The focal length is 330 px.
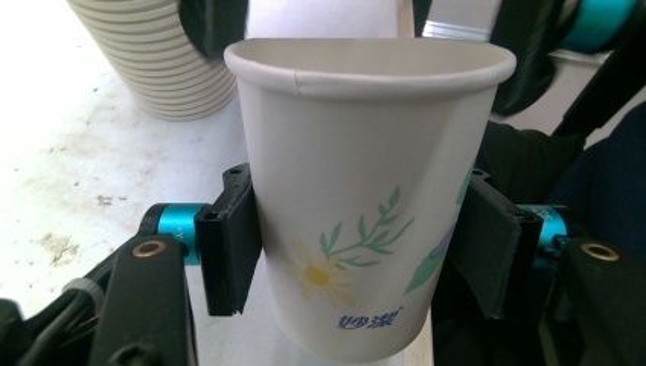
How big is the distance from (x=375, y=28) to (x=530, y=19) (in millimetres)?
193

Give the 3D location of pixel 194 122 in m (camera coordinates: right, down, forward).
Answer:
(-0.080, -0.037, 0.206)

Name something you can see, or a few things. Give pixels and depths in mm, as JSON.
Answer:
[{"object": "paper cup", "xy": [366, 189], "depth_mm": 65}]

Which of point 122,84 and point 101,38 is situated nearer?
point 101,38

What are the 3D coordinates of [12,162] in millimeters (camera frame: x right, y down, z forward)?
(-180, -12, 191)

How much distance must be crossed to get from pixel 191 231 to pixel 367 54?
0.069 m

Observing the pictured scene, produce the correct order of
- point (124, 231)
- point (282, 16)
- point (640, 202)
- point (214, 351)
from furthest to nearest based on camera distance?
point (282, 16) > point (640, 202) > point (124, 231) > point (214, 351)

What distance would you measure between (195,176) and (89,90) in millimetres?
102

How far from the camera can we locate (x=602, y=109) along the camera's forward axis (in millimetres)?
400

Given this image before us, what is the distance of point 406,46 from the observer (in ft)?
0.303

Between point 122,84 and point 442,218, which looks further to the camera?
point 122,84

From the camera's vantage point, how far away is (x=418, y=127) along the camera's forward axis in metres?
0.058

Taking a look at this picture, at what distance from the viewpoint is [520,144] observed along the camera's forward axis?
0.324m

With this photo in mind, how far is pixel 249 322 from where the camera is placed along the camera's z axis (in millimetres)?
156

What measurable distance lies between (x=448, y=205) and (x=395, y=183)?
0.018 m

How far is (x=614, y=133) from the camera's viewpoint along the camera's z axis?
0.253 meters

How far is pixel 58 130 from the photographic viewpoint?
0.660 ft

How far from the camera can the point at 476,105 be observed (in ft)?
0.199
